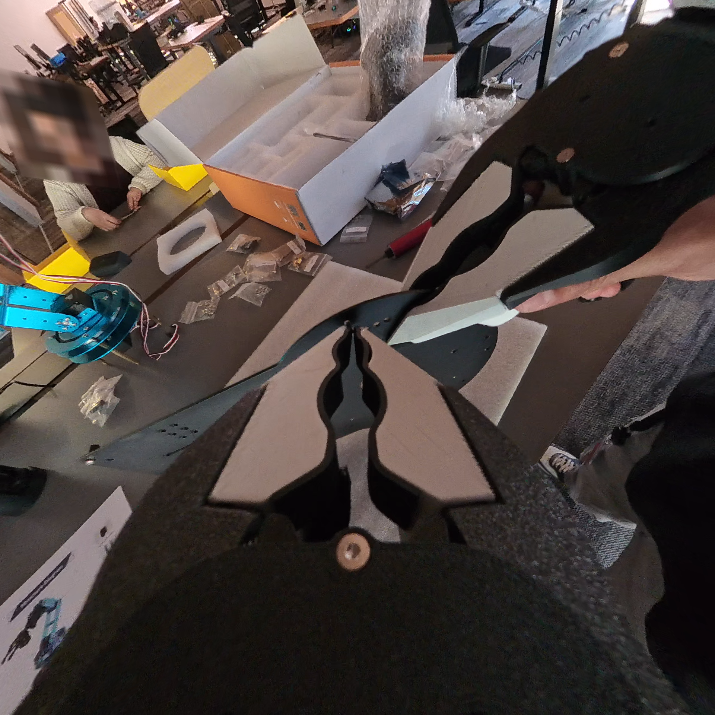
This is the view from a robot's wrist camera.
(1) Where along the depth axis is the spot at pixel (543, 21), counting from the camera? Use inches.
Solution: 111.5in.
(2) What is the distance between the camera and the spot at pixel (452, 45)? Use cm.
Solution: 171.1cm.
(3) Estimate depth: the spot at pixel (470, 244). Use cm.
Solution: 15.5cm.
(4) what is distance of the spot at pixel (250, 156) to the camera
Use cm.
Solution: 52.4cm.
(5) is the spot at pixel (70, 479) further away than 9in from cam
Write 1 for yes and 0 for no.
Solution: 1
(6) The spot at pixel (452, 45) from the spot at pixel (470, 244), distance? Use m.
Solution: 2.372m.
